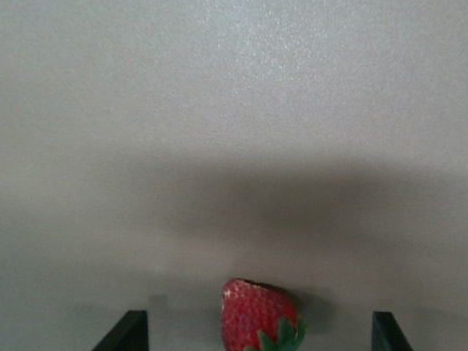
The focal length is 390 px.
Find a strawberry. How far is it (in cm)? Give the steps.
Location: (263, 327)
Endpoints: (221, 327), (304, 327)
Size in the image = 304 - 221 = 83 px
Actual size ~ 3.2 cm
Distance from the camera = focal length * actual size / size in the image = 390 * 3.2 / 83 = 15.0 cm
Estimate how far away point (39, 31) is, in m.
0.146
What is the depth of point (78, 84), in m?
0.149
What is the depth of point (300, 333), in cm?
15.1
